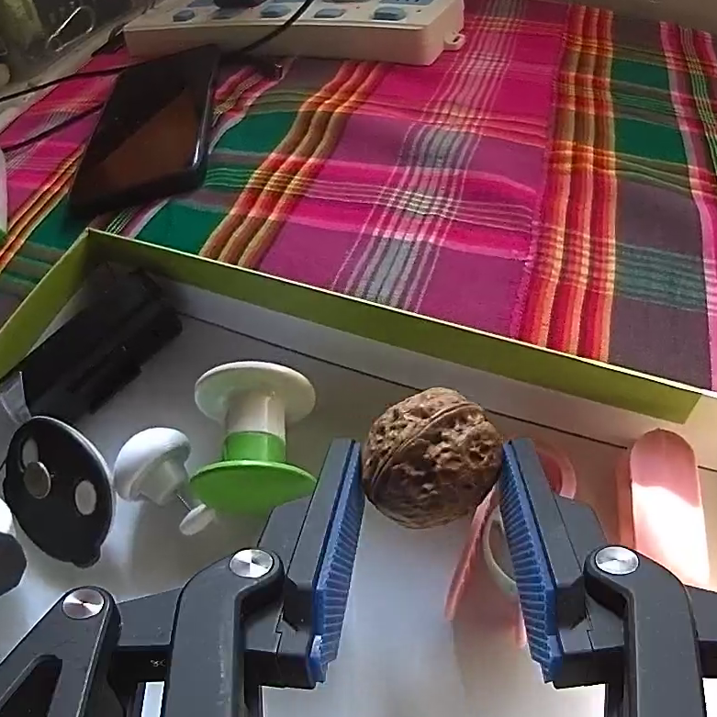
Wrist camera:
In the wrist camera image, does the dark rectangular gadget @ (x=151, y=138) need to be moved right or left to be at the plaid cloth @ (x=590, y=184)?
=> right
Judging by the photo, is the walnut more to the left or more to the right than the dark rectangular gadget?
=> right
If the dark rectangular gadget were slid to the walnut, which way would it move in the image, down or up?
=> down
The plaid cloth @ (x=590, y=184) is the target. Does the walnut need to go farther from the camera or closer to it to reach it? Answer with one word.
=> farther
